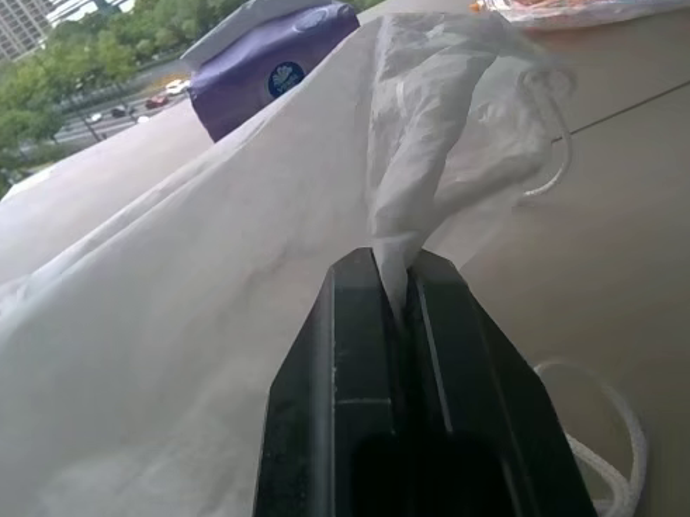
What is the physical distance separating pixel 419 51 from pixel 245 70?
238mm

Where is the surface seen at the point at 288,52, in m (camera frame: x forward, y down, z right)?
(0.333, -0.127, -0.035)

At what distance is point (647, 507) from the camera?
128mm

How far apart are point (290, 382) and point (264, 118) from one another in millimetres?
90

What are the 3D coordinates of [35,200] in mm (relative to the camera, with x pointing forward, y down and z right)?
(575, -62, -329)

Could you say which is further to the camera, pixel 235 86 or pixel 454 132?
pixel 235 86

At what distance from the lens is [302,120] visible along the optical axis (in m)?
0.14

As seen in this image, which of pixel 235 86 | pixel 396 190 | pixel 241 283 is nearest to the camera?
pixel 396 190

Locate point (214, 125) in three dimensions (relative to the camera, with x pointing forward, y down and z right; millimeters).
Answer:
(351, -86, -84)

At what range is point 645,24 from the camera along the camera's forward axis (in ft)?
1.07

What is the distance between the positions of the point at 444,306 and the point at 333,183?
0.211 feet

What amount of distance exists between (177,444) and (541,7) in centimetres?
36.0

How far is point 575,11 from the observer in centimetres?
33.9

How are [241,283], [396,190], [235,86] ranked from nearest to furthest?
[396,190] < [241,283] < [235,86]

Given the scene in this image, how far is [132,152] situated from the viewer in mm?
550

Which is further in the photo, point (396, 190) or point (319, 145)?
point (319, 145)

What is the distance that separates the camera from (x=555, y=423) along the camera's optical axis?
0.207ft

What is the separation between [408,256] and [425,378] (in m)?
0.02

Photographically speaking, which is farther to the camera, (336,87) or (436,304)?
(336,87)

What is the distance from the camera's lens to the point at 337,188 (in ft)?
0.43

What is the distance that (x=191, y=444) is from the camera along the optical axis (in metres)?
0.11

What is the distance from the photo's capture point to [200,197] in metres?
0.13
